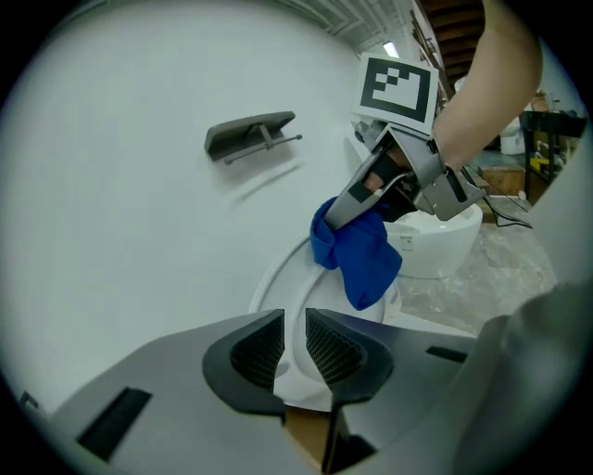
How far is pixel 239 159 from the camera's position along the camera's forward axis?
37.4 cm

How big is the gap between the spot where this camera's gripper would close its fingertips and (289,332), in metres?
0.09

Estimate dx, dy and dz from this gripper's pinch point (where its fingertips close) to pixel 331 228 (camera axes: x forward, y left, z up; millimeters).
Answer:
(64, -37, 66)

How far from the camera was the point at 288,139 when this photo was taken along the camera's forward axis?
0.39 meters

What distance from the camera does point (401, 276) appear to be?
2.818 feet

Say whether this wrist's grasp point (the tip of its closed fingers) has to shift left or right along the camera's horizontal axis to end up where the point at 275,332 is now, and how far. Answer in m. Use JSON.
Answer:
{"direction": "left", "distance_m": 0.023}

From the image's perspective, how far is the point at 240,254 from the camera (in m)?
0.39

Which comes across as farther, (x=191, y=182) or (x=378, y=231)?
(x=191, y=182)

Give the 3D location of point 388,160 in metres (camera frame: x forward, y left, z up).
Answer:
(0.103, -0.084, 0.071)

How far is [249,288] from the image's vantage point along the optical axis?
1.336 feet

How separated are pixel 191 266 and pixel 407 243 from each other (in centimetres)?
98.1

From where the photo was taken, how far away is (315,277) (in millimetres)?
194

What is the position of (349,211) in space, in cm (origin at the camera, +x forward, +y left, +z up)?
(14.5, -5.9, 3.0)

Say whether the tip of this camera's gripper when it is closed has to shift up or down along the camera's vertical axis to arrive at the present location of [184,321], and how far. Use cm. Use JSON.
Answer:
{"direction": "down", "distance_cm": 17.3}

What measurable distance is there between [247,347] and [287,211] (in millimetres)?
449

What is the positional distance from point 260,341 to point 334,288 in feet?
0.57

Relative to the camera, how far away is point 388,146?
0.10 metres

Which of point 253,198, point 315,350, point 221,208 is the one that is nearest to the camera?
point 315,350

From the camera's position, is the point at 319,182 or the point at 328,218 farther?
the point at 319,182

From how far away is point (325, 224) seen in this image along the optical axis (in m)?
0.17

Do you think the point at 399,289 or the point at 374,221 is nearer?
the point at 374,221

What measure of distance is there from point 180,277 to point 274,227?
1.017ft

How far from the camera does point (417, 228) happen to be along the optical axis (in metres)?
0.60

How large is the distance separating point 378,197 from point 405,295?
97.9cm

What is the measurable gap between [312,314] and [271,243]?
14.34 inches

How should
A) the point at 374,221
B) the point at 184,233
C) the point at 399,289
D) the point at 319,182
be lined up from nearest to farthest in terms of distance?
1. the point at 374,221
2. the point at 184,233
3. the point at 319,182
4. the point at 399,289

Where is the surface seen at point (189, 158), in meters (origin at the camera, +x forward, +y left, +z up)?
(0.290, 0.282, 0.215)
